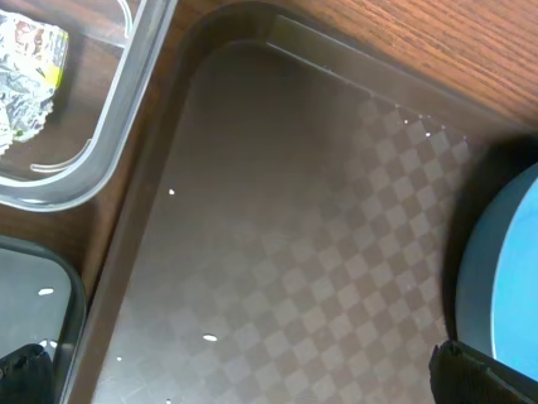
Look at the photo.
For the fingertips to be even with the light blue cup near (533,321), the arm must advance 0.141 m.
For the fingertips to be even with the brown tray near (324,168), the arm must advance 0.149 m.
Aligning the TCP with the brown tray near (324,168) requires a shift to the right.
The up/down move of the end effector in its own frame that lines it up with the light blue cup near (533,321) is 0.105 m down.
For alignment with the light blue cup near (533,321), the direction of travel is right.
